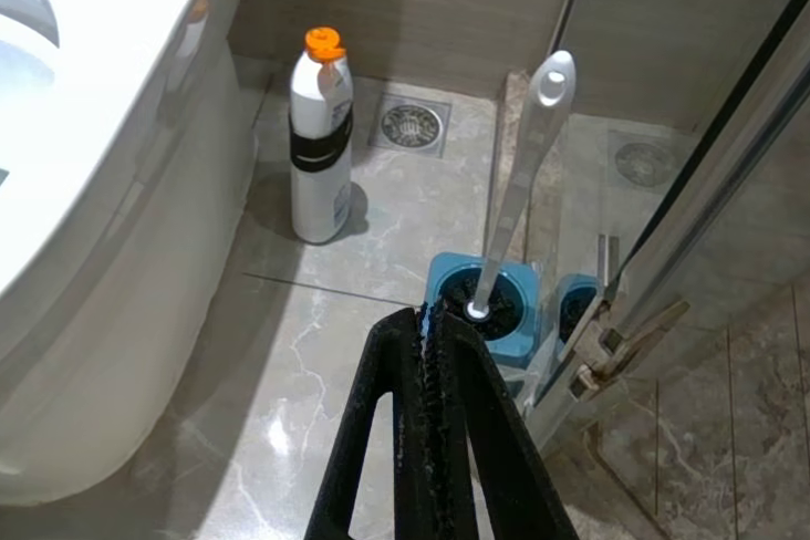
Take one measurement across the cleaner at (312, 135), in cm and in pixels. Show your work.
Actual span ≈ 6.2 cm
Endpoints: (289, 135), (351, 135)
Span in the image = 351 − 289 = 62 px
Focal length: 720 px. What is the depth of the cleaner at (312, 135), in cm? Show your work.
Distance from the camera = focal length × actual span / span in the image = 720 × 6.2 / 62 = 72.0 cm
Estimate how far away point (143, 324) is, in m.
0.677
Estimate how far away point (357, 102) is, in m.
0.957
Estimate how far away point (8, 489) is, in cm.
67.1
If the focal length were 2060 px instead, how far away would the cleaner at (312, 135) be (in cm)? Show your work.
Distance from the camera = focal length × actual span / span in the image = 2060 × 6.2 / 62 = 206.0 cm
